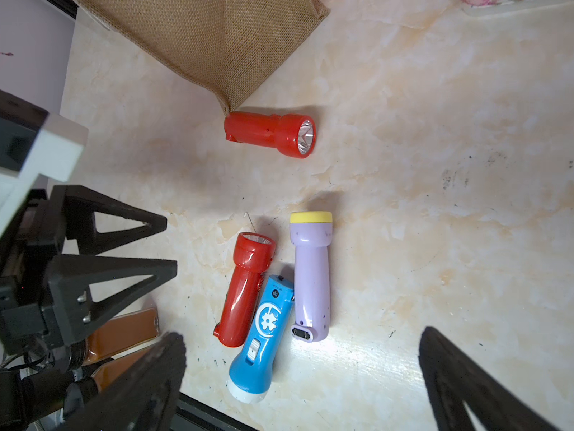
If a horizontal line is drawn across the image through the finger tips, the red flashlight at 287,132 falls above it.
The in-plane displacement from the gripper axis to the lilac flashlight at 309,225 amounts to 0.5 centimeters to the right and 3.5 centimeters down.
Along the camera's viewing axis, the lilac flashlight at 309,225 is 24.1 centimeters out.
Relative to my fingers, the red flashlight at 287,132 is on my left.
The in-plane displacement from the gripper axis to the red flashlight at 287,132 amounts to 1.8 centimeters to the left and 3.8 centimeters up.
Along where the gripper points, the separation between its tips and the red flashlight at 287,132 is 20.9 centimeters.
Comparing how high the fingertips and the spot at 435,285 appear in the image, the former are lower.
